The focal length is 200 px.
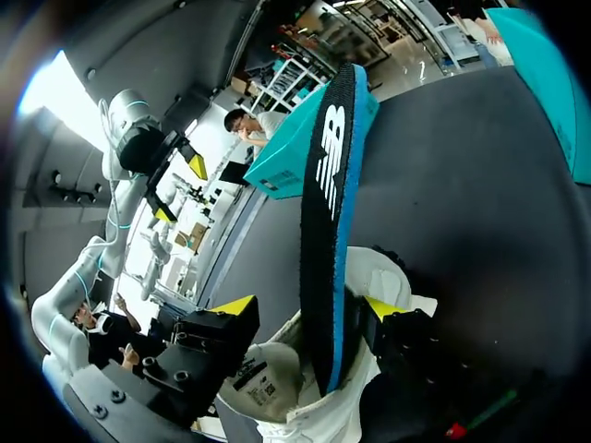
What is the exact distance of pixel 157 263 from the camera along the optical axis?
132.6cm

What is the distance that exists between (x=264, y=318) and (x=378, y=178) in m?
0.347

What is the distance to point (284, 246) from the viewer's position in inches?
17.52

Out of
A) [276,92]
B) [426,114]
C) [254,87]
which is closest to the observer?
[426,114]

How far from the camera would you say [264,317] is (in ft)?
1.190

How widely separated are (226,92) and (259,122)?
4061 millimetres

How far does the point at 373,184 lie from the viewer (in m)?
0.311

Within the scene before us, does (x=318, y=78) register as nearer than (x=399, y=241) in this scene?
No

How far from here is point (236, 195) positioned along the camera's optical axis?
70.53 inches

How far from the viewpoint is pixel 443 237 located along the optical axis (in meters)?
0.174

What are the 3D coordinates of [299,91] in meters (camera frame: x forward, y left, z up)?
(3.094, 0.202, 2.623)

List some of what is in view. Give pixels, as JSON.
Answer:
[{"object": "insole", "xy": [323, 240]}]

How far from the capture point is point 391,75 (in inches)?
99.35

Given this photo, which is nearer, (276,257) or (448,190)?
(448,190)

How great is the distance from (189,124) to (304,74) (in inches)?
120.31

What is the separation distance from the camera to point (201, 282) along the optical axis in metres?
1.187

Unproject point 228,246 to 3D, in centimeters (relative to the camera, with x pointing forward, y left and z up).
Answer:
(112.4, 50.5, -12.2)

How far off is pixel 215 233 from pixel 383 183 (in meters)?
1.790
